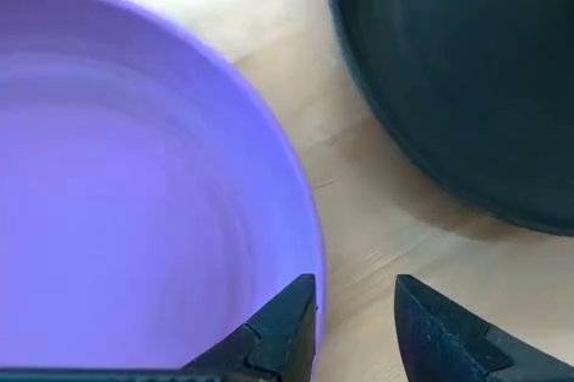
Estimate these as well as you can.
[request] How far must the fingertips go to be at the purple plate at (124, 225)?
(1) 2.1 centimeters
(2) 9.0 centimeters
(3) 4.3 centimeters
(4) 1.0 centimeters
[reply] (2)
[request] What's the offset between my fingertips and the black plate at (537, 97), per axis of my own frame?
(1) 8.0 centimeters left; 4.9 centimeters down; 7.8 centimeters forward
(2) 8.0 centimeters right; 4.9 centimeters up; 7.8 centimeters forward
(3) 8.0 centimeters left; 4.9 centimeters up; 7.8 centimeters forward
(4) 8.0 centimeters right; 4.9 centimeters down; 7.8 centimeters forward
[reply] (2)
